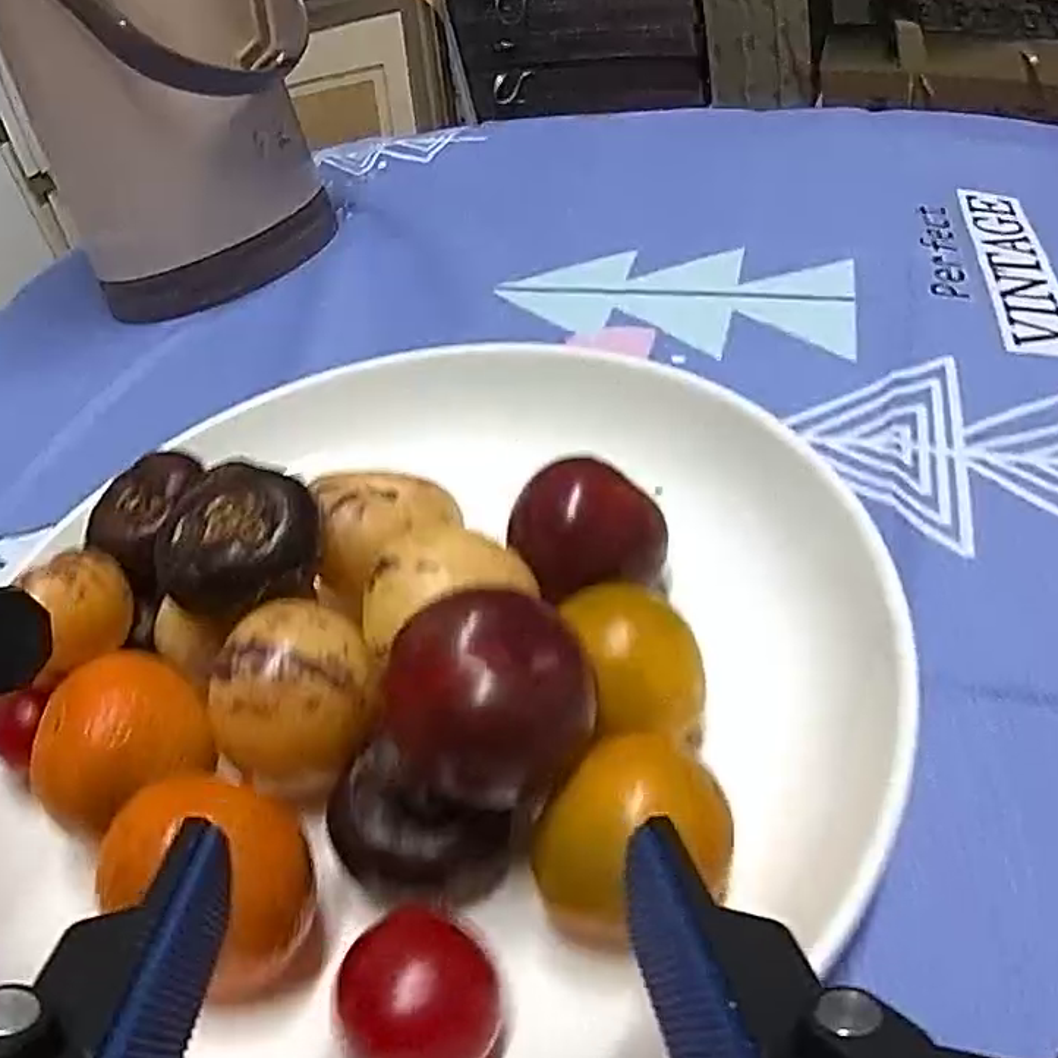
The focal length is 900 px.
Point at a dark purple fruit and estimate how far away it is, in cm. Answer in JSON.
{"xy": [235, 538], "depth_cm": 20.7}
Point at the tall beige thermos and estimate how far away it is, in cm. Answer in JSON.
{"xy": [144, 18], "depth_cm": 37.7}
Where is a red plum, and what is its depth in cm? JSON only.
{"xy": [490, 696], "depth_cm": 15.3}
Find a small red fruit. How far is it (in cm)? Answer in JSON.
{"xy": [418, 994], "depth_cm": 14.7}
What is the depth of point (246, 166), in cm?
45.7
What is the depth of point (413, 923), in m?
0.156
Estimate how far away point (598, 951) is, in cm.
17.1
